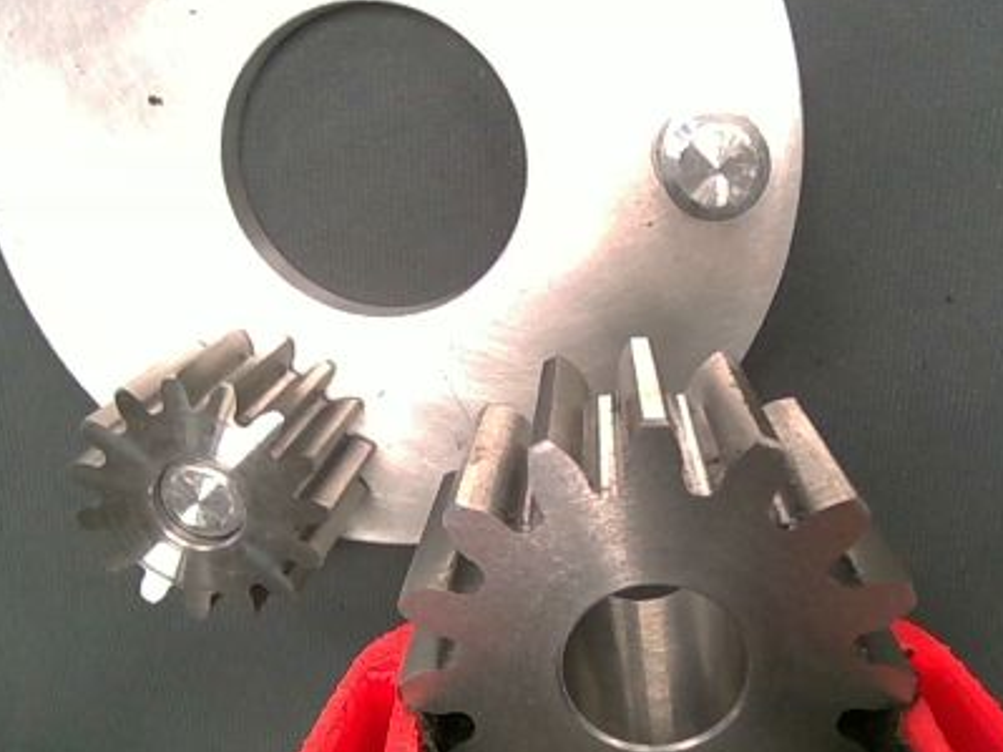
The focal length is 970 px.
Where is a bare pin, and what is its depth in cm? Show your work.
Location: (715, 167)
Edge pixels: (654, 167), (770, 167)
Apparent span = 770 - 654 = 116 px
Real span ≈ 1.7 cm
Depth = focal length × real span / apparent span = 970 × 1.7 / 116 = 14.2 cm
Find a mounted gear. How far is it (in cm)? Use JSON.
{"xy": [209, 499], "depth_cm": 14.6}
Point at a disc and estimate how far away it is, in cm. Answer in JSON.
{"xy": [602, 16], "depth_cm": 14.3}
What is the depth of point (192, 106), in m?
0.153
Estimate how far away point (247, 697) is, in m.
0.199
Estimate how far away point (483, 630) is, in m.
0.077
